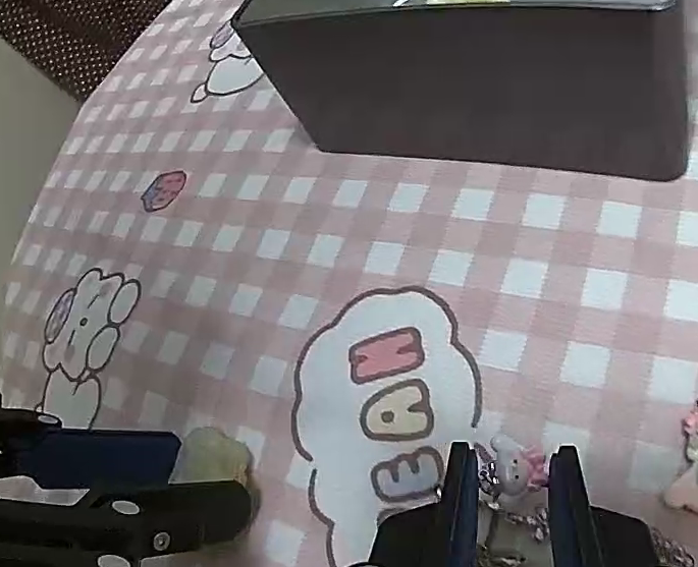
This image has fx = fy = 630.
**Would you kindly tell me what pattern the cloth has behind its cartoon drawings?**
The cloth has a pink and white checked pattern.

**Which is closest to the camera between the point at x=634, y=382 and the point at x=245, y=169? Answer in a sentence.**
Of the point at x=634, y=382 and the point at x=245, y=169, the one in front from the camera's view is the point at x=634, y=382.

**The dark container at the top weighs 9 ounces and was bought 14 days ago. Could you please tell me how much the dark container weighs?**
The dark container weighs 9 ounces.

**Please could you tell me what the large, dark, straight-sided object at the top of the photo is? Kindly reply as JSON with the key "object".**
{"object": "box"}

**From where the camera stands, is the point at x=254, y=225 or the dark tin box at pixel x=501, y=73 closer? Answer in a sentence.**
Between the dark tin box at pixel x=501, y=73 and the point at x=254, y=225, the nearer to the camera turns out to be the dark tin box at pixel x=501, y=73.

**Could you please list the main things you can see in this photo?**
Checked cloth, dark box, gripper fingers, small figurine

